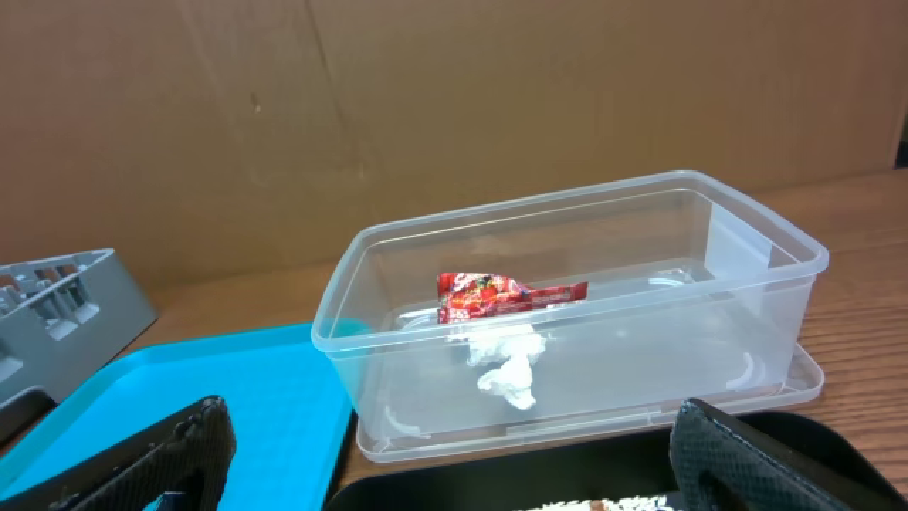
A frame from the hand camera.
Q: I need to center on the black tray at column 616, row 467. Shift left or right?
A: right
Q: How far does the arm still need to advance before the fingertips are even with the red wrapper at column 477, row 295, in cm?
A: 29.1 centimetres
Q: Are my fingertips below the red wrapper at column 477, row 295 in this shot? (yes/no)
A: yes
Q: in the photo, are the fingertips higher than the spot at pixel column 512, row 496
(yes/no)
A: yes
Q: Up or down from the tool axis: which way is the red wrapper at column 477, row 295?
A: down
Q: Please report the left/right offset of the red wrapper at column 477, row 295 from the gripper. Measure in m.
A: right: 0.023 metres
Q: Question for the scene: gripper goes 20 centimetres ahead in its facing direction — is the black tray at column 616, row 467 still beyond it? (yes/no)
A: no
